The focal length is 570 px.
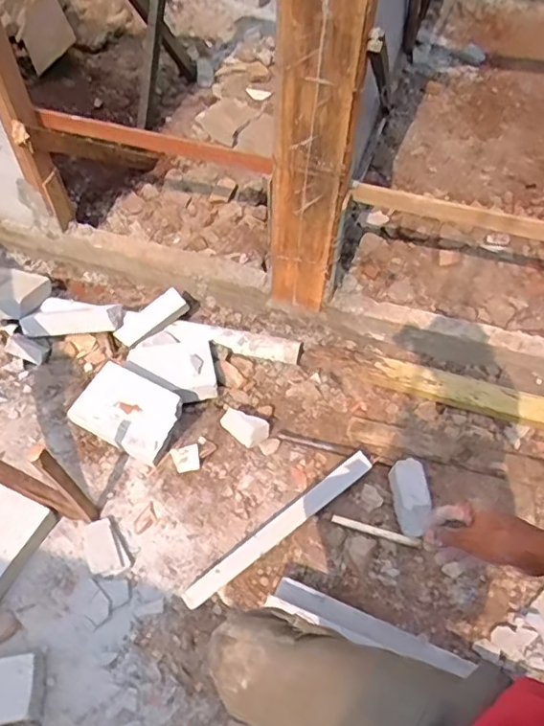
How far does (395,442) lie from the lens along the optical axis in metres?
1.659

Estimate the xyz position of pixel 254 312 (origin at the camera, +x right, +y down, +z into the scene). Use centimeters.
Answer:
(-6.2, -17.7, 200.8)

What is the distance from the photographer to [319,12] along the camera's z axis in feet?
3.733

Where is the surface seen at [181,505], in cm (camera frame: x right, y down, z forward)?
(-24.2, 38.0, 152.4)

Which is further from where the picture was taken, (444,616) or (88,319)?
(88,319)

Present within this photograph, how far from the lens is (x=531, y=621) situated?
1.352 meters

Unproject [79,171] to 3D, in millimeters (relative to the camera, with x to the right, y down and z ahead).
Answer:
(-709, -702, 2098)

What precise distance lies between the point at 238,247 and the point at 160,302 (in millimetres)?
348

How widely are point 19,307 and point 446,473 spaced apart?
1501 mm

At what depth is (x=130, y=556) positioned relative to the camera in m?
1.441

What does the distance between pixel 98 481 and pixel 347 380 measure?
2.625 ft

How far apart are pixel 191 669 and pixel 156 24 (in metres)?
2.173

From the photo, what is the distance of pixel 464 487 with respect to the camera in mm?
1626

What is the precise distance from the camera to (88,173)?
2.126m

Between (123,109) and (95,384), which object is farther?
(123,109)

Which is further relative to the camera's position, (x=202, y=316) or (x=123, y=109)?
(x=123, y=109)

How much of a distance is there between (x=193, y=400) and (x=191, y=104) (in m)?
1.450

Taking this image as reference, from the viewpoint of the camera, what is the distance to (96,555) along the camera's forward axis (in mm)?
1427

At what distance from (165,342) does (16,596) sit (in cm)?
87.7

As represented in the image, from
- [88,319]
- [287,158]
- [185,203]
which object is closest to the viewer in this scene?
[287,158]

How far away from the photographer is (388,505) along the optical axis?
1.550 m

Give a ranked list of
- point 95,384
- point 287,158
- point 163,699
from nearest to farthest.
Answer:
point 163,699, point 287,158, point 95,384

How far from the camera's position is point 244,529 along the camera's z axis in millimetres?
1512
